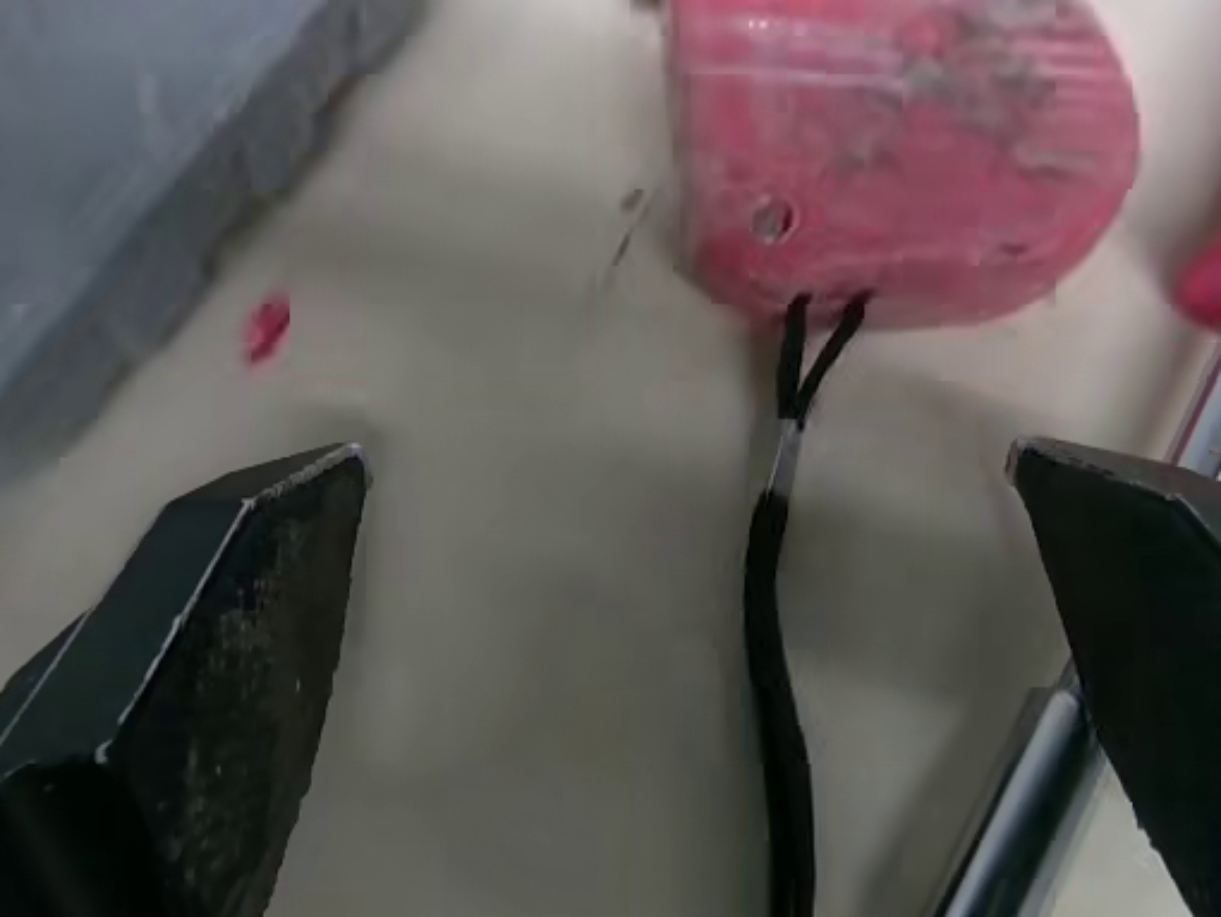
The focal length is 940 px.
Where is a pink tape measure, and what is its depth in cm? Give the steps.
Pixel: (896, 118)
Opposite edges: (673, 126), (1136, 126)
Size in the image = 1136 - 673 = 463 px
Physical size ≈ 6.1 cm
Distance = focal length · physical size / size in the image = 940 · 6.1 / 463 = 12.4 cm
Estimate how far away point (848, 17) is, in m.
0.13
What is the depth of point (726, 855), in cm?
9.8
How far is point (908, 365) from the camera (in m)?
0.13
